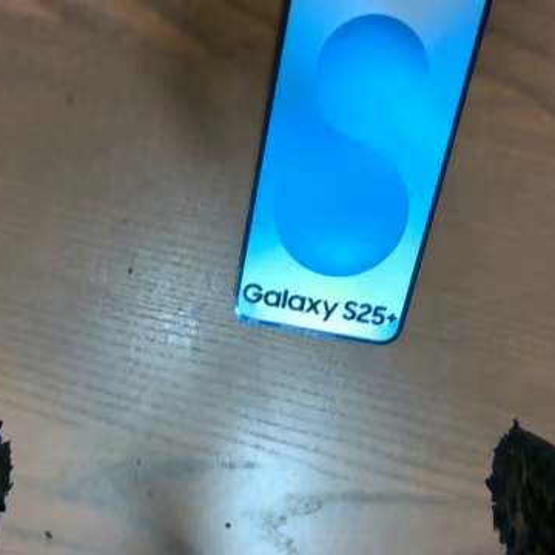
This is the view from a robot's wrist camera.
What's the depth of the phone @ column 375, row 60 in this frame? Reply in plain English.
The distance between the lens and the phone @ column 375, row 60 is 7.5 in.
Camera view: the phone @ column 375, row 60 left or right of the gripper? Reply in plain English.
To grasp the phone @ column 375, row 60, the jaws have to slide right.
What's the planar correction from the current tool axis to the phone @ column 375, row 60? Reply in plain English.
To line the gripper up with the phone @ column 375, row 60 in its own frame, it should move 1.8 in right and 2.5 in up.
